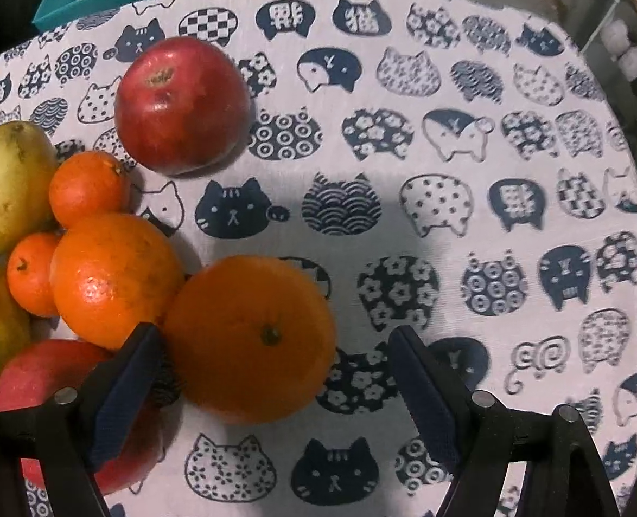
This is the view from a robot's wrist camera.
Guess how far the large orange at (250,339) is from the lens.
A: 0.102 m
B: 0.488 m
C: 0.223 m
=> A
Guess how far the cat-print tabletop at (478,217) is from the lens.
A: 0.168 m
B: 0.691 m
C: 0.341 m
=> A
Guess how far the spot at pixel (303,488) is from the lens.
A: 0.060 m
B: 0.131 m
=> B
